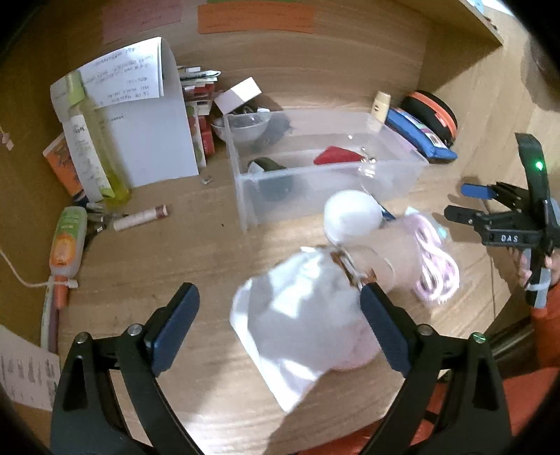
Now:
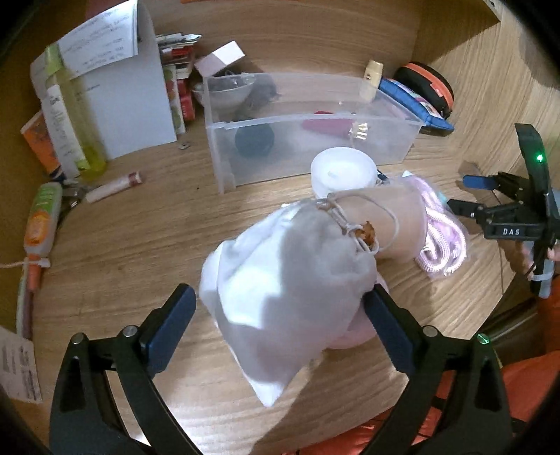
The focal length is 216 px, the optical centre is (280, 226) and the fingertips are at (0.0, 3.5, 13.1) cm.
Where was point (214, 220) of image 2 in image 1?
[240, 256]
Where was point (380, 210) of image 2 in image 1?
[381, 256]
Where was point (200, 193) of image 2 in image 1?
[224, 230]
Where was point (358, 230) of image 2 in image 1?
[363, 278]
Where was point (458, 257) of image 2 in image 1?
[451, 287]
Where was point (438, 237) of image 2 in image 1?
[433, 270]
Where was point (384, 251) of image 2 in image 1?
[384, 287]
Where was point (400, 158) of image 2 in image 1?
[405, 192]
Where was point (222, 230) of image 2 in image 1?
[247, 266]
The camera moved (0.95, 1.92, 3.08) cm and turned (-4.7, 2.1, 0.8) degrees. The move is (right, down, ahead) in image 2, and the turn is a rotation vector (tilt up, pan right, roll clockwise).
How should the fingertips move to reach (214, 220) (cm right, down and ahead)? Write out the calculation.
In image 1: (240, 256)
Lens distortion: small
With the camera's turn undone = (240, 256) rotated by (4.7, -2.1, -0.8) degrees = (232, 239)
Parallax in y = 239 - 220 = 19 px
Pixels from centre = 239 - 226 = 13 px
Depth = (focal length * move down - pixels from centre * move ahead) / parallax = (216 * 1.92 - 13 * 3.08) / 19 = (414.72 - 40.04) / 19 = 374.68 / 19 = 19.7 cm
Right of the camera ≈ -6.2 cm
Down from the camera ≈ -0.5 cm
From the fingertips = (right, down, depth) - fingertips = (-6.2, -0.5, 19.7) - (0.0, 3.5, 13.1) = (-6.2, -4.0, 6.6) cm
Between the fingers? no
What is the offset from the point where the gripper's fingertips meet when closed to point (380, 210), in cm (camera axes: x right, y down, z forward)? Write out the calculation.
In image 1: (381, 256)
Lens distortion: too large to triangulate
Depth by eye ≈ 12.6 cm
Right of the camera ≈ 6.4 cm
Down from the camera ≈ -1.0 cm
From the fingertips = (right, down, depth) - fingertips = (6.4, -1.0, 12.6) - (0.0, 3.5, 13.1) = (6.4, -4.5, -0.5) cm
Between the fingers? no
